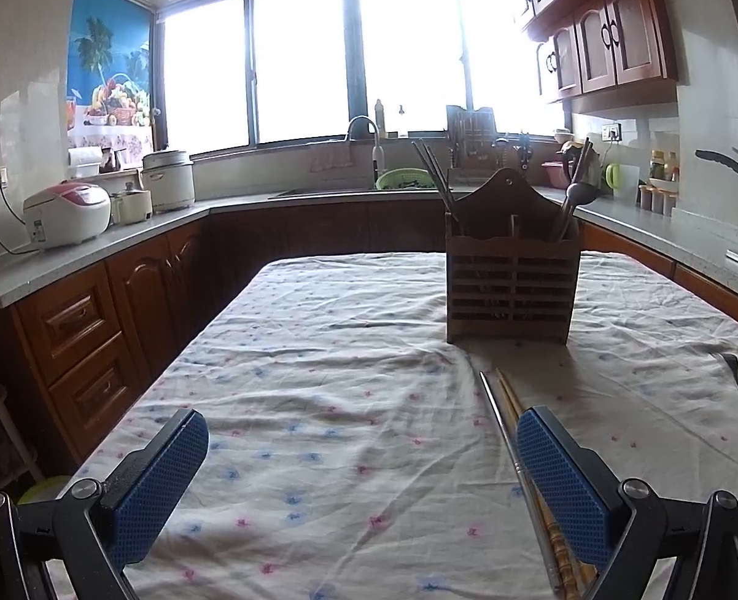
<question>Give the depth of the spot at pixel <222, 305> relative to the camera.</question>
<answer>1725 millimeters</answer>
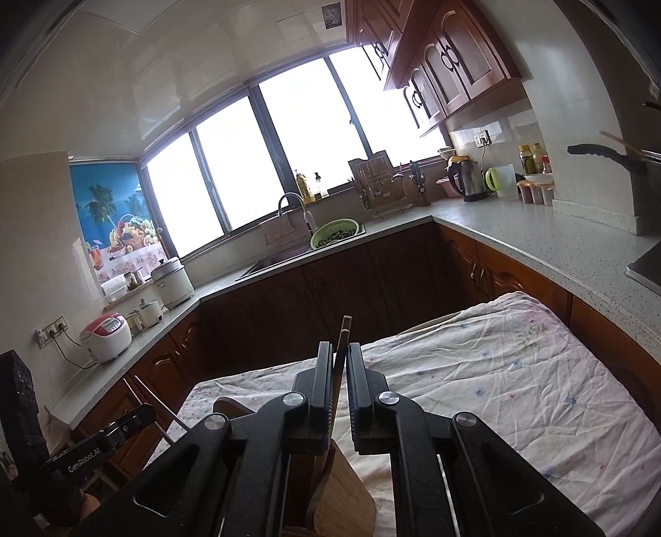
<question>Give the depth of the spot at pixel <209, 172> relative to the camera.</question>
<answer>1880 millimeters</answer>
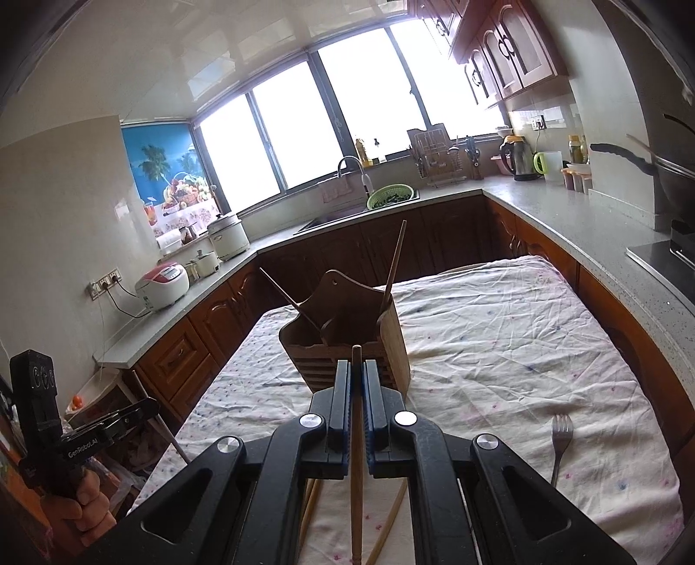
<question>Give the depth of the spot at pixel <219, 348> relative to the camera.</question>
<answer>1253 millimeters</answer>
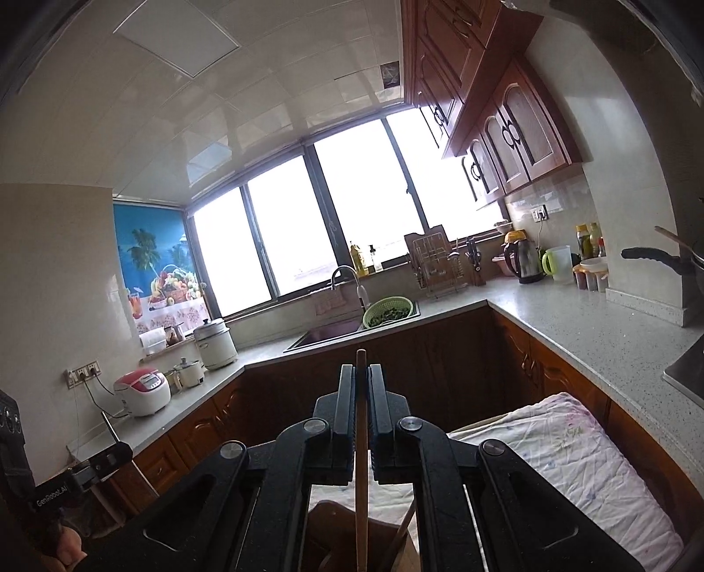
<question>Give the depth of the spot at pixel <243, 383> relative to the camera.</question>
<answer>1472 millimeters</answer>
